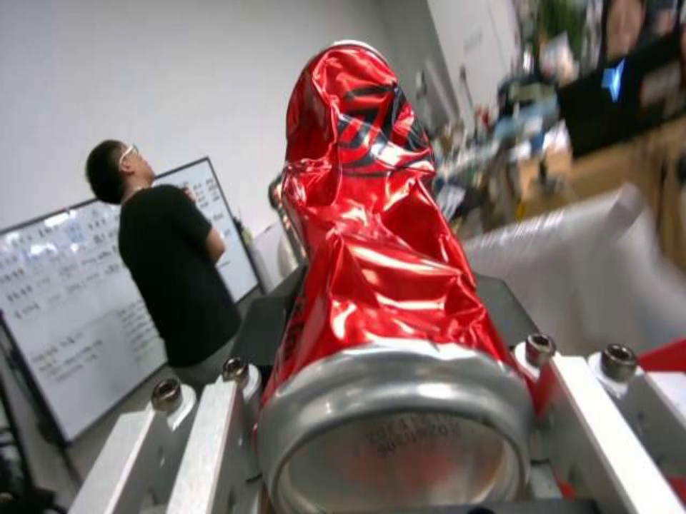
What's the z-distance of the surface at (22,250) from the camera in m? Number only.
1.8
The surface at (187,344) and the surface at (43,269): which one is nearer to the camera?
surface at (187,344)
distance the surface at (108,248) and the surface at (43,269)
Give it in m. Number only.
0.3
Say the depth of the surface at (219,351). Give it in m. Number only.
1.5
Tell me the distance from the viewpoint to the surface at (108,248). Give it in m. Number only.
2.1
